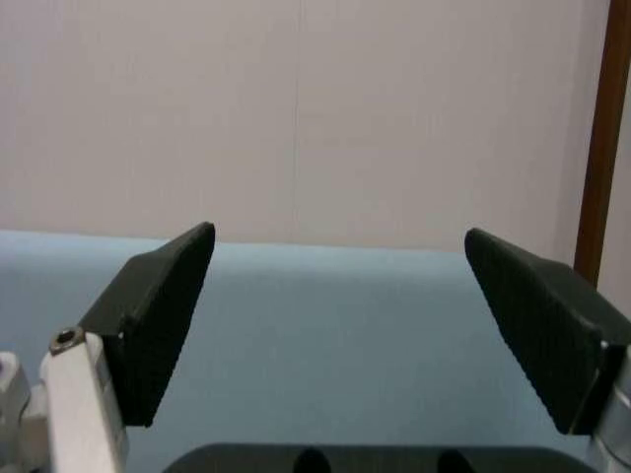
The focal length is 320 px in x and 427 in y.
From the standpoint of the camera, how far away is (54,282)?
1.220 ft

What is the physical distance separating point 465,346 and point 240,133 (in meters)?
0.575

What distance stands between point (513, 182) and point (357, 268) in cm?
64.8

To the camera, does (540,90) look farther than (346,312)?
Yes

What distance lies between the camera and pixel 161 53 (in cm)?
69.7

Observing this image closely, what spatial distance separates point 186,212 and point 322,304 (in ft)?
1.441

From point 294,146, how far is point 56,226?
1.810 ft

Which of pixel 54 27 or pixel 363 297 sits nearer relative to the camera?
pixel 363 297

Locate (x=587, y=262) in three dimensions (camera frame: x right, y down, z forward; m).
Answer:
(0.752, 0.049, 0.865)

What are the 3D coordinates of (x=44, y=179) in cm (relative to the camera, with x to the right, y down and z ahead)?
(-58.5, -9.7, 69.1)

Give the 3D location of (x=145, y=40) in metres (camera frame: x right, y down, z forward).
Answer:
(-0.364, -0.324, 0.690)

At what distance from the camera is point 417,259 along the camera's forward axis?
0.422m

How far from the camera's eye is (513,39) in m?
0.797

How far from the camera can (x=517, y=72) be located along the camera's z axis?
0.808 metres

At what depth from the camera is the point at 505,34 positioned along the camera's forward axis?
0.793 metres

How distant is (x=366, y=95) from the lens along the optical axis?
765 millimetres

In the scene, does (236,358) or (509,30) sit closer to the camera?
(236,358)

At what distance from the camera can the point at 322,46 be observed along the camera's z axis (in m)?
0.739

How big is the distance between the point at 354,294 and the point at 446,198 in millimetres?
494

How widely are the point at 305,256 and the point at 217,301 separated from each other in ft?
0.412

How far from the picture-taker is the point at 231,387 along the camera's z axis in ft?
1.602
